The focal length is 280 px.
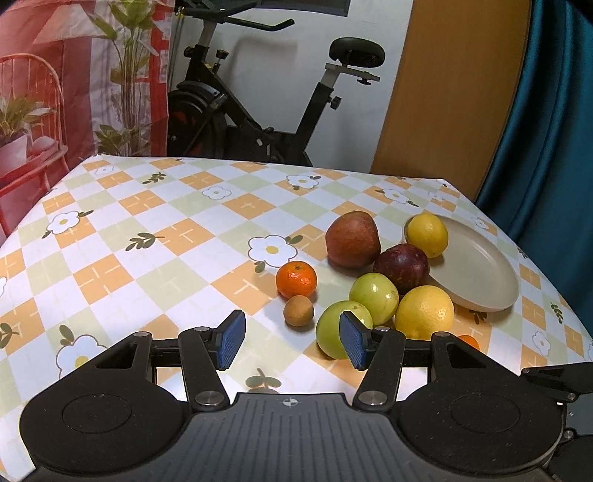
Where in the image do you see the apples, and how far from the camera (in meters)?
[374,298], 0.222 meters

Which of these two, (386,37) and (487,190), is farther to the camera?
(386,37)

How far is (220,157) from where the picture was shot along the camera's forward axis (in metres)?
1.178

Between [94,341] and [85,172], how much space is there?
1.260 feet

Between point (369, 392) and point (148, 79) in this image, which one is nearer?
point (369, 392)

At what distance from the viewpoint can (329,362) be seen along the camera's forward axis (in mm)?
211

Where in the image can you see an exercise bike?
[244, 120]

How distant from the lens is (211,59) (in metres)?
0.937

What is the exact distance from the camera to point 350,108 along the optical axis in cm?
114.5

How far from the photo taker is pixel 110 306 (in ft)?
0.694

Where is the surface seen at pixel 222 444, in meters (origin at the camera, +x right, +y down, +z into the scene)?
(-0.014, 0.040, 0.045)

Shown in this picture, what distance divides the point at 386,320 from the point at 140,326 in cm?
21.2

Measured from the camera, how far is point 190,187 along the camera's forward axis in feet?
1.307

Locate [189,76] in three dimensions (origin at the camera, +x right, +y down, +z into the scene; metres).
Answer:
(-0.446, -0.761, 0.985)

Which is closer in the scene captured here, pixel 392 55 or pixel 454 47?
pixel 454 47

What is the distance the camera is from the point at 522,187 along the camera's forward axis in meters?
0.521

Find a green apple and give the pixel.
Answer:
[335, 329]

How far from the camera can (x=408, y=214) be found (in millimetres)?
436

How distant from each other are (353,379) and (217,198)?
0.974ft

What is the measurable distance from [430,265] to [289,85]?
1.168 metres
